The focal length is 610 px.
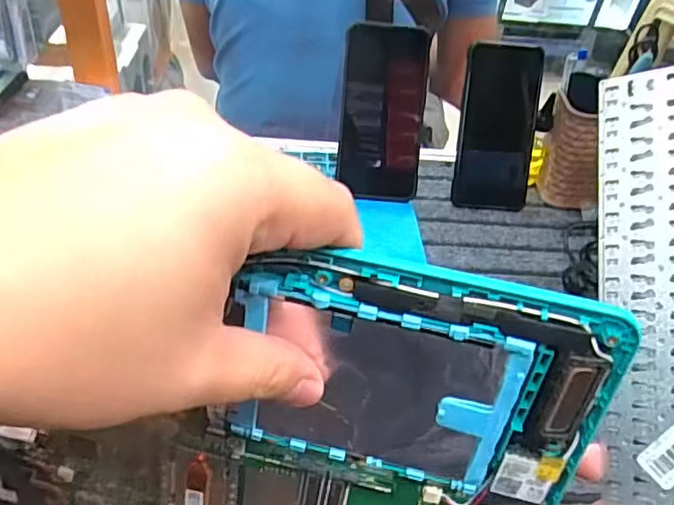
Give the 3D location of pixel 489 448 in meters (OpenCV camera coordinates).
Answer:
(0.055, 0.071, 0.222)

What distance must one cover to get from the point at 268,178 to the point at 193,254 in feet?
0.10

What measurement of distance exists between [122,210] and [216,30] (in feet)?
2.56

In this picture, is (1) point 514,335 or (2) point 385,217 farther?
(2) point 385,217

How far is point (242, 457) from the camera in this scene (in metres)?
0.25

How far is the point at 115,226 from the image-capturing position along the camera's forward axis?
138 millimetres

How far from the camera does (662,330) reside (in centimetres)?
31.7

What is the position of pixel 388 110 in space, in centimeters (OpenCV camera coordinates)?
(5.0, -13.8, 59.5)

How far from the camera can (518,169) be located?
61.0 cm

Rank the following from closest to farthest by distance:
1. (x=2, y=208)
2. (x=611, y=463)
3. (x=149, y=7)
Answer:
(x=2, y=208) → (x=611, y=463) → (x=149, y=7)

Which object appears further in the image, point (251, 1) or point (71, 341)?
point (251, 1)

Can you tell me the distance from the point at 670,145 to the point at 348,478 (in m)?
0.24

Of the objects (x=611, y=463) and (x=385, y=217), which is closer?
(x=611, y=463)

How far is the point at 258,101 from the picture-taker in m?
0.86

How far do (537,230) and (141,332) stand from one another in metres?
0.53

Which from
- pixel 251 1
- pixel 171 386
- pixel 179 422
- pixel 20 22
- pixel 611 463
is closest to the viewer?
pixel 171 386

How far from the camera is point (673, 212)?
1.054 feet

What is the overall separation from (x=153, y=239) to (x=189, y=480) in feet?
0.55

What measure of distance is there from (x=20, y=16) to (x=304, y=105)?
0.38m

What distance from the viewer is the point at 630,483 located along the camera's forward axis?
32.1 cm

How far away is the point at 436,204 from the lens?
0.62 m

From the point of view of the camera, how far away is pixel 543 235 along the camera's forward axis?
602 millimetres

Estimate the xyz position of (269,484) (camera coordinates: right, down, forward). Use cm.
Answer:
(-2.9, 9.8, 25.8)
